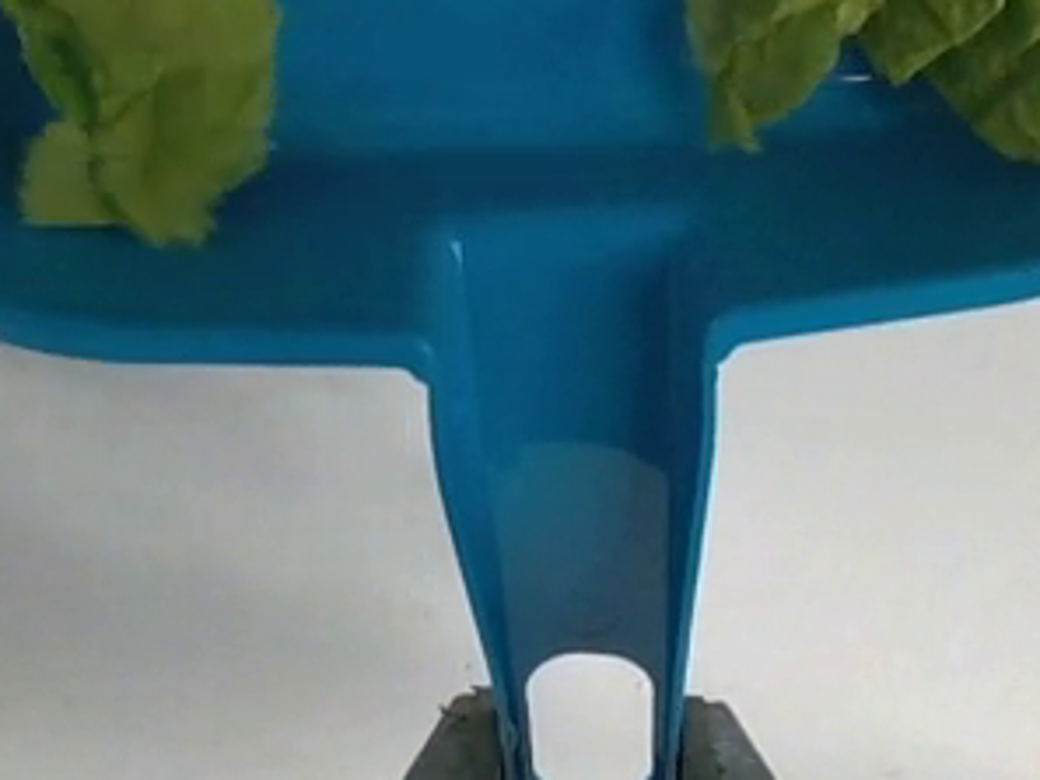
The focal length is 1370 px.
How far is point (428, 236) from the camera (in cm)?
10.0
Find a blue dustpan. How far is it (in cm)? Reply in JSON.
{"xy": [491, 211], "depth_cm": 10.1}
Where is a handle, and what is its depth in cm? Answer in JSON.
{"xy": [572, 372], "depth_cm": 10.6}
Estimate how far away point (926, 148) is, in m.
0.10
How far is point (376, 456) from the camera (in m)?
0.18
